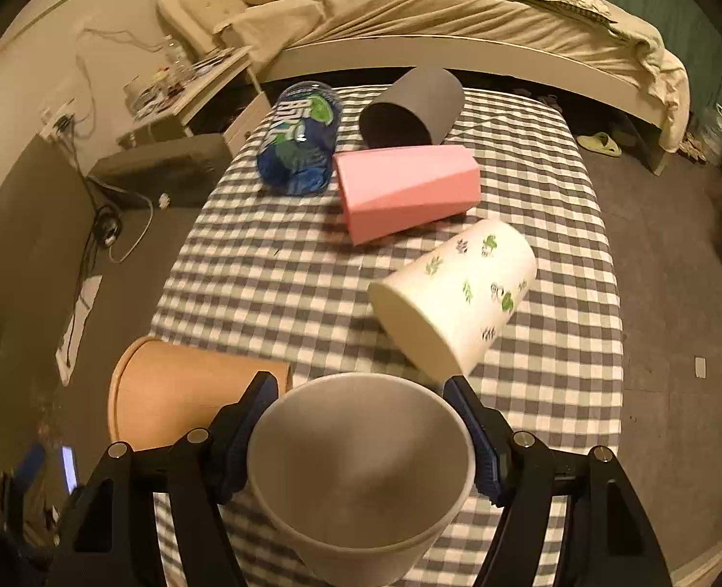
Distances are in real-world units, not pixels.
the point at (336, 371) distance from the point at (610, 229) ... 1031 millimetres
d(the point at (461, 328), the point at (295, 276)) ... 136 millimetres
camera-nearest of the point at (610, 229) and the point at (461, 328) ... the point at (461, 328)
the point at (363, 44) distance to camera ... 789 millimetres
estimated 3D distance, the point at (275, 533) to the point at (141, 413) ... 116 millimetres
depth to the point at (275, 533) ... 144 millimetres
